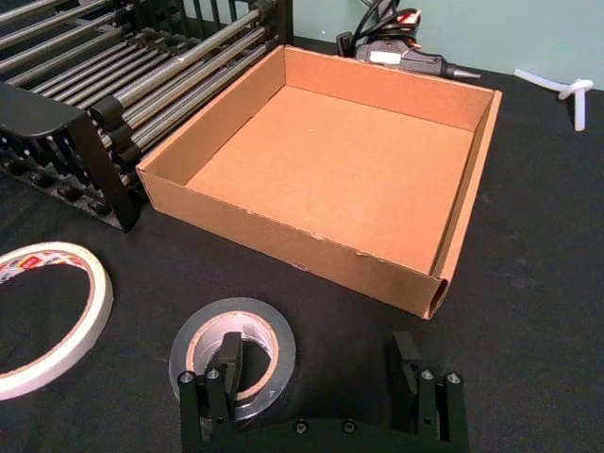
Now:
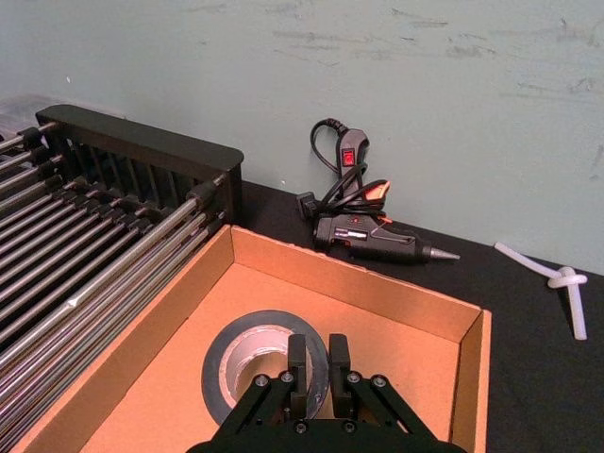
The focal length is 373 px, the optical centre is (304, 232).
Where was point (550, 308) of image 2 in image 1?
[558, 113]
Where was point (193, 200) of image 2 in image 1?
[255, 11]
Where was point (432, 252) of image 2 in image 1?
[456, 72]
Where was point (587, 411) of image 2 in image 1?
[573, 169]
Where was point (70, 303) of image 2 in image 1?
[178, 60]
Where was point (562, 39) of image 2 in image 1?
out of view
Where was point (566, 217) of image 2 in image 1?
[582, 31]
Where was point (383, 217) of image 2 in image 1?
[414, 43]
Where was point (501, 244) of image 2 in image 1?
[519, 70]
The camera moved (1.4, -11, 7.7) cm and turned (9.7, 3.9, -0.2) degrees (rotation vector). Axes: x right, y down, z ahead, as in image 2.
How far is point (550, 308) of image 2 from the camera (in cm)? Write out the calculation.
Same point in image 1: (558, 113)
Lens distortion: small
Corrected for the turn = (558, 113) rotated by (-9.7, -3.9, 0.2) degrees = (514, 184)
Shift in y = 184 − 308 = -124 px
Pixels from centre = 184 − 232 = -48 px
Depth = (focal length × move down − pixels from centre × move ahead) ÷ shift = (373 × (-11) − (-48) × 7.7) ÷ (-124) = (-4103 − (-369.6)) ÷ (-124) = -3733.4 ÷ (-124) = 30.1 cm
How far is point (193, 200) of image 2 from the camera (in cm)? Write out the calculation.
Same point in image 1: (255, 11)
Lens distortion: small
Corrected for the turn = (255, 11) rotated by (-9.7, -3.9, 0.2) degrees = (234, 87)
Shift in y = 87 − 200 = -113 px
Pixels from centre = 87 − 232 = -145 px
Depth = (focal length × move down − pixels from centre × move ahead) ÷ shift = (373 × (-11) − (-145) × 7.7) ÷ (-113) = (-4103 − (-1116.5)) ÷ (-113) = -2986.5 ÷ (-113) = 26.4 cm
